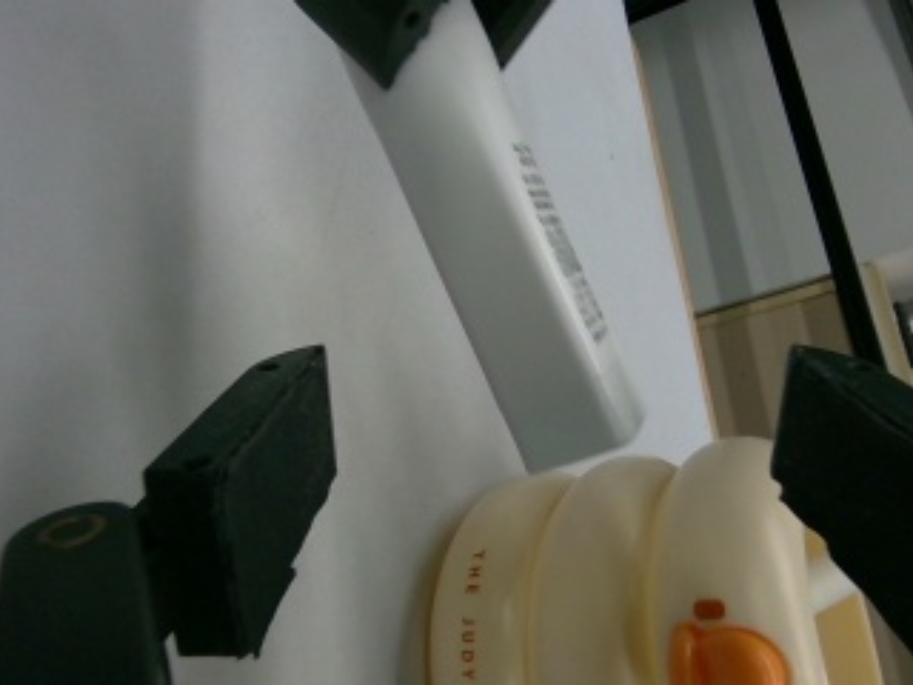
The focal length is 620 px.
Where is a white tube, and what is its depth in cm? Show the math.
Location: (443, 118)
Edges: (417, 53), (589, 455)
Size in pixels = sqrt((589 - 417)^2 + (455 - 53)^2) = 437 px
Actual size ≈ 6.8 cm
Distance = focal length * actual size / size in pixels = 620 * 6.8 / 437 = 9.6 cm
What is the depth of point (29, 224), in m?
0.116
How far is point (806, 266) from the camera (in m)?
1.382
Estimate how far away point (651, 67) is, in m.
1.634
